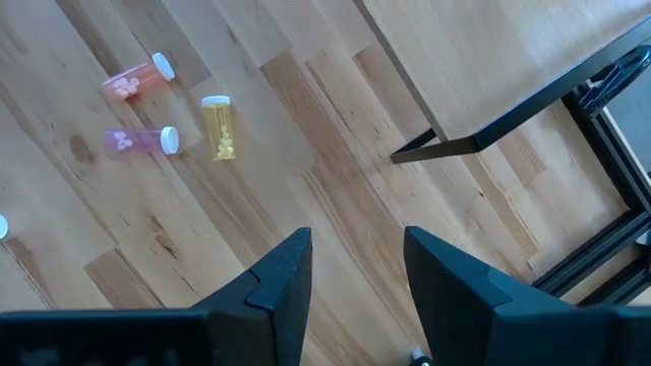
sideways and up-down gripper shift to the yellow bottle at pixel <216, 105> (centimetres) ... 13.1 to the left, 1.2 up
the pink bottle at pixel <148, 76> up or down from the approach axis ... up
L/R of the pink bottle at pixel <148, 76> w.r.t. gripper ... left
